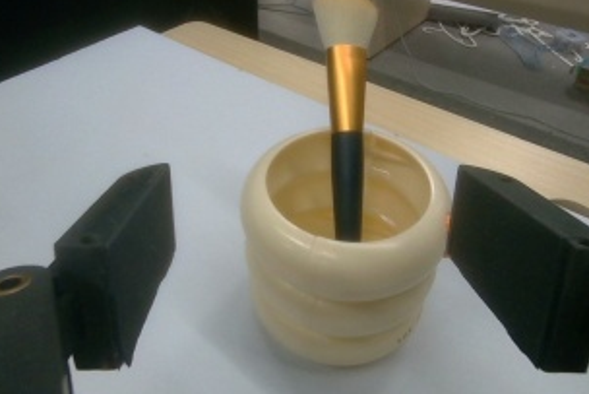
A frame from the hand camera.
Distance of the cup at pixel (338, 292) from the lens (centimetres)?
The depth is 18.4 cm.

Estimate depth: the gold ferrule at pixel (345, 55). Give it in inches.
I'd say 8.8 in.

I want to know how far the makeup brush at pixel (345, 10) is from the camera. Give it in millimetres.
Estimated at 219 mm.

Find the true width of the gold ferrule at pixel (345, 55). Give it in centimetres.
1.7 cm, roughly.

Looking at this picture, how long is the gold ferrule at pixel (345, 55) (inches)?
close to 1.8 in

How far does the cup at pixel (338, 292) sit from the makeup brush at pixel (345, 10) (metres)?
Around 0.140 m, point to point.

